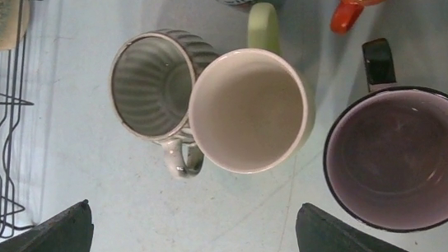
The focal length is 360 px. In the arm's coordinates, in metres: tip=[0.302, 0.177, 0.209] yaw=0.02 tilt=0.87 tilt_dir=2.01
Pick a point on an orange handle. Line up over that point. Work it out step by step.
Orange handle: at (347, 16)
Where the gripper would land: (289, 163)
Offset right in the image ≈ 0.047 m
Offset up in the image ≈ 0.111 m
Image right, in the arm's axes = (cos(yaw), sin(yaw)) = (cos(0.02), sin(0.02)) = (1.000, 0.020)
Image up, in the arm's axes = (-sin(yaw), cos(yaw)) = (-0.020, 1.000)
Move = offset right × image right + offset up × image up = 0.047 × (1.000, 0.020) + 0.111 × (-0.020, 1.000) = (0.045, 0.112) m
New position = tip + move = (0.302, 0.177) + (0.045, 0.112) = (0.347, 0.289) m
Length of the move = √(0.045² + 0.112²) = 0.121 m
Lined up already (within 0.02 m)? 0.121 ≥ 0.02, so no
